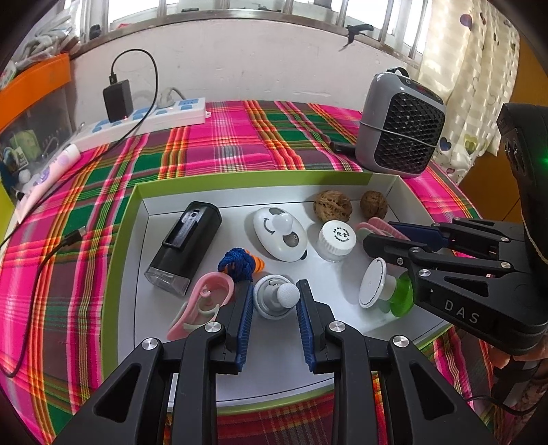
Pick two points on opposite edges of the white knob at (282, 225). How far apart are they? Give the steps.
True size ≈ 1.4 cm
Endpoints: (282, 213), (282, 234)
Size in pixels = 234 - 213 = 21 px
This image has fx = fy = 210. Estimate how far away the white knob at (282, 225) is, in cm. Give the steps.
Depth = focal length × true size / size in pixels = 210 × 1.4 / 21 = 14.0 cm
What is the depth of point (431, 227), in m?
0.130
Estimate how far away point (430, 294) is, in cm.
8.0
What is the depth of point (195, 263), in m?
0.122
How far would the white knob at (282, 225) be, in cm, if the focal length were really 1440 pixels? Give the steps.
Depth = focal length × true size / size in pixels = 1440 × 1.4 / 21 = 96.0 cm
